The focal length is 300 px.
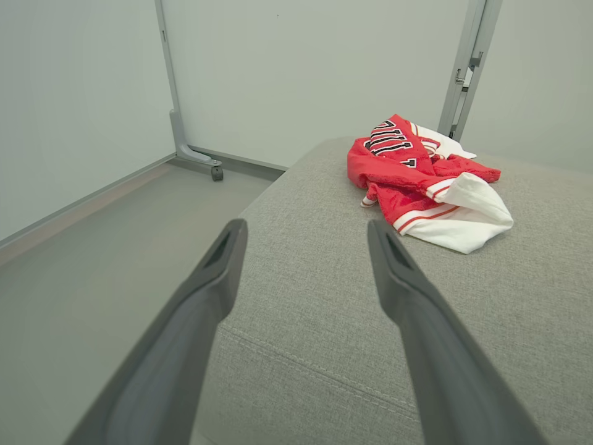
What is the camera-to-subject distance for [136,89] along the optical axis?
3.001 ft

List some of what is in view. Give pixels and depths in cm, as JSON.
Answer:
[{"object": "garment", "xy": [420, 186], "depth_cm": 32.3}, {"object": "grey fabric cushion", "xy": [519, 321], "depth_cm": 23.9}, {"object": "metal post", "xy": [473, 61], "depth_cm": 68.3}, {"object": "small caster", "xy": [217, 171], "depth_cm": 107.6}]

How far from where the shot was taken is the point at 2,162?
668 millimetres

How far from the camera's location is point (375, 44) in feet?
2.419

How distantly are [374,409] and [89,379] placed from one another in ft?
1.748

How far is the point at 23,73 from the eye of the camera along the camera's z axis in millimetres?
650

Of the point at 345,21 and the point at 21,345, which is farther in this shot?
the point at 345,21

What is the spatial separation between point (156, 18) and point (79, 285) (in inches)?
31.50

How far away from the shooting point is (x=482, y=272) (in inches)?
10.78

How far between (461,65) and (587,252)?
1.898 ft

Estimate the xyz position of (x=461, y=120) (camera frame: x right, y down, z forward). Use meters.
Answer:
(0.418, -0.259, 0.752)

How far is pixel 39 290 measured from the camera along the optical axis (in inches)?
26.72

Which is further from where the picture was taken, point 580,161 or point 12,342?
point 580,161

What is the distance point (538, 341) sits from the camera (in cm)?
22.7

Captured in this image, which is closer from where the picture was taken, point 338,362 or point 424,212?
point 338,362

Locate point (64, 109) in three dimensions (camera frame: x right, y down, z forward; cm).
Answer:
(-59.8, -29.3, 75.3)

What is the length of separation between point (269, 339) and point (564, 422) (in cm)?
21.6

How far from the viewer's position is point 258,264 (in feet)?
1.014
